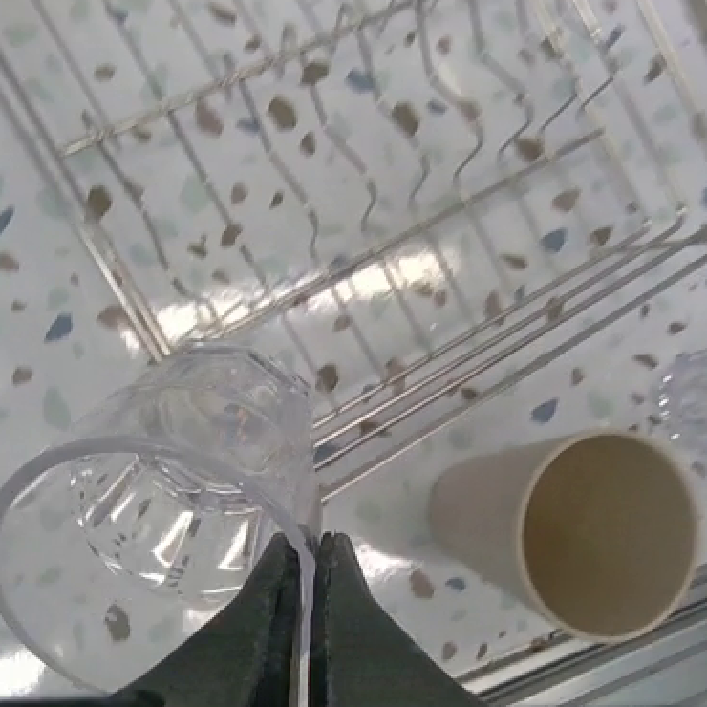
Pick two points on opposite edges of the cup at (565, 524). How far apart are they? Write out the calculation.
Actual size ≈ 8.2 cm
Opposite edges: (547, 442), (591, 638)
Size in pixels = √((591 − 547)² + (638 − 442)²) = 201 px
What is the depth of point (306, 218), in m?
0.404
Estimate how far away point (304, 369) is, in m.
0.400
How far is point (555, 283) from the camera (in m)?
0.417
